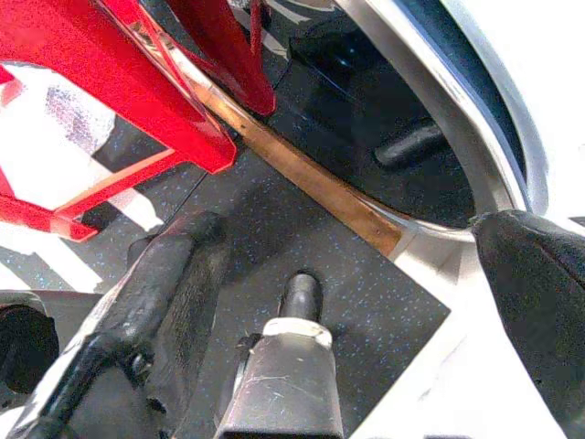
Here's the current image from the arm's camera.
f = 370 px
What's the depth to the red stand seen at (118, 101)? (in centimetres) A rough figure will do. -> About 32 cm
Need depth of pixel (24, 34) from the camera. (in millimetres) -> About 230 mm
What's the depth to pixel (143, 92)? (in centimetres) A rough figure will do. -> About 33 cm
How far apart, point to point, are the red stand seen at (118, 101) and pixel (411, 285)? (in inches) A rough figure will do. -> About 22 in
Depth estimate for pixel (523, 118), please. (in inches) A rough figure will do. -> About 7 in
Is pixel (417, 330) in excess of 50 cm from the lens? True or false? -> True
